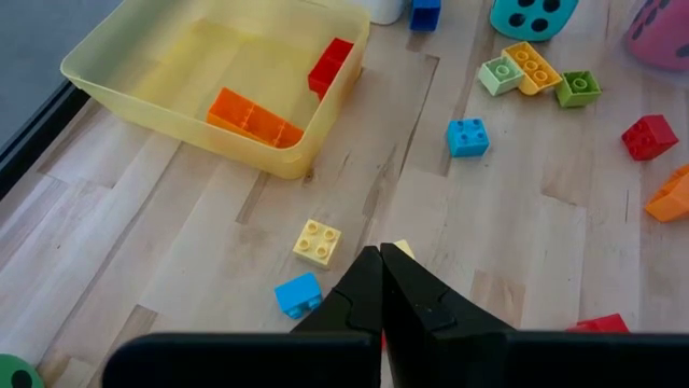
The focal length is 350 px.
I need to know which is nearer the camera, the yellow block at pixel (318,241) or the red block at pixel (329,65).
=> yellow block
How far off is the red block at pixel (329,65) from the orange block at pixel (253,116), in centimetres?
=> 9.9
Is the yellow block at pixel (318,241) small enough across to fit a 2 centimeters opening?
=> No.
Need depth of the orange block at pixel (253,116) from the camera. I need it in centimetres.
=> 31.7
